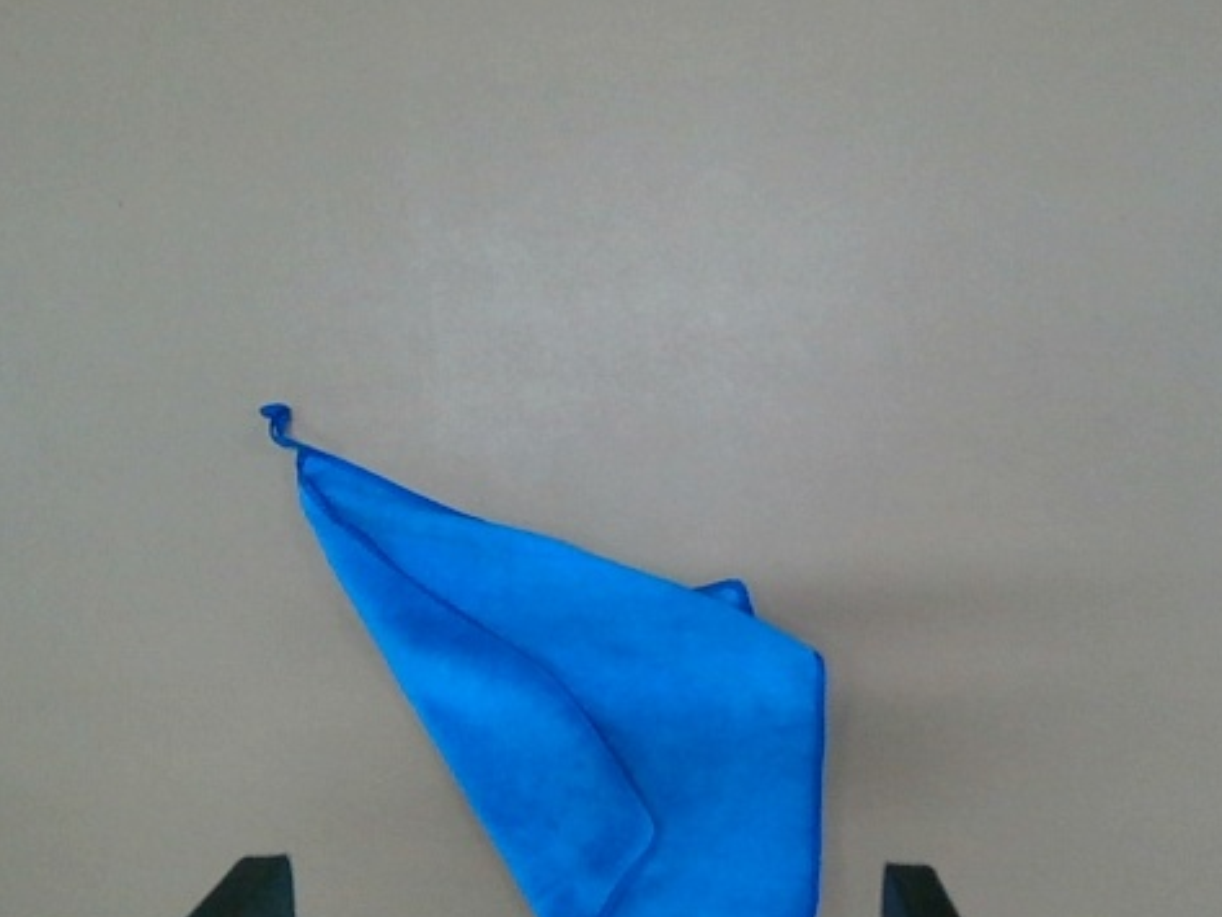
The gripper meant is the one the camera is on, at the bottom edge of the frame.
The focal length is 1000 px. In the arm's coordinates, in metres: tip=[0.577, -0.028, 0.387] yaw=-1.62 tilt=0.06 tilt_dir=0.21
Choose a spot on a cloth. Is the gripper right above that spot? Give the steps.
Cloth: at (623, 724)
Spot straight below the gripper: (647, 587)
Offset right in the picture ~ -0.014 m
Offset up in the picture ~ -0.078 m
Picture right, in the arm's axes = (cos(yaw), sin(yaw)) = (cos(-1.62), sin(-1.62)) = (-0.049, -0.999)
Picture up, in the arm's axes = (-sin(yaw), cos(yaw)) = (0.999, -0.049)
Move = offset right * picture right + offset up * picture up = -0.014 * (-0.049, -0.999) + (-0.078) * (0.999, -0.049) = (-0.077, 0.018) m
New position = tip + move = (0.577, -0.028) + (-0.077, 0.018) = (0.500, -0.010) m
Distance to move = sqrt((-0.077)**2 + 0.018**2) = 0.079 m
Lined up (within 0.02 m)? 0.079 >= 0.02, so no
